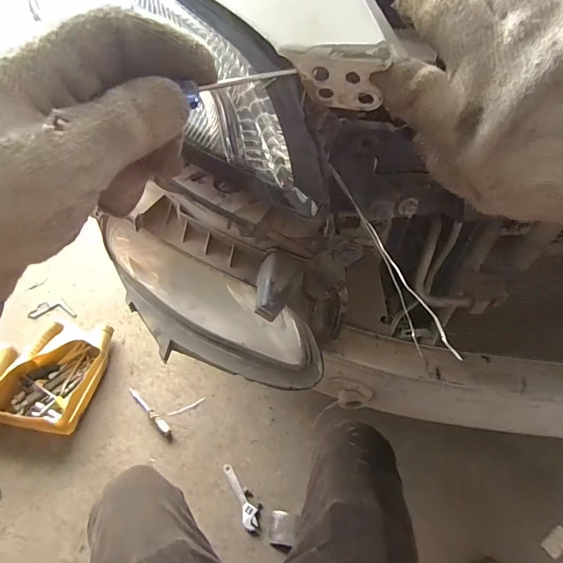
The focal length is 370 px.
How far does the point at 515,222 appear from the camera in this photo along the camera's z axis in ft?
1.157

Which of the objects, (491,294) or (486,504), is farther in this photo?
(486,504)

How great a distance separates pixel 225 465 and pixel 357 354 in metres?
0.655

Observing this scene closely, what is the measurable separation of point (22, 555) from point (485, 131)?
110.6cm

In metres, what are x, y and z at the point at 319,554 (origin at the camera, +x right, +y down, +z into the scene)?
(0.053, 0.387, 0.524)

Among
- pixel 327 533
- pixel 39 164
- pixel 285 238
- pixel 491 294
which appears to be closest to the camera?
pixel 39 164

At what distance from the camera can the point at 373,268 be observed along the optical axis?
0.458 m

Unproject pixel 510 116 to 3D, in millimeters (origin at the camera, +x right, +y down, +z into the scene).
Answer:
(98, -70, 158)

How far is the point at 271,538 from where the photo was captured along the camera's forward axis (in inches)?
31.08

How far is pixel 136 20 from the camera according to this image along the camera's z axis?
0.497 ft

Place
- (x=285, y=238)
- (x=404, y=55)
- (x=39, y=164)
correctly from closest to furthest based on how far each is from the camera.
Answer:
(x=39, y=164) < (x=404, y=55) < (x=285, y=238)

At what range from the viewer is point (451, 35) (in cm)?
16.8

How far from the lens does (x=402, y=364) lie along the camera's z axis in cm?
37.5

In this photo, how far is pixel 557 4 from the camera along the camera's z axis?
0.152 meters

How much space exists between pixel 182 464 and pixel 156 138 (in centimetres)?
90.4

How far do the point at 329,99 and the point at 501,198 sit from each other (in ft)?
0.333

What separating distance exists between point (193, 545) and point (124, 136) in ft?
2.054

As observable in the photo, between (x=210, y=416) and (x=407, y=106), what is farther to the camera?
(x=210, y=416)

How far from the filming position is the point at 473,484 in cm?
82.8

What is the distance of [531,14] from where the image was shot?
6.08 inches

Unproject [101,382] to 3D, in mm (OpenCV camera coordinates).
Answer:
(-497, 279, 1020)

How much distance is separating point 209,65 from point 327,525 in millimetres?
602
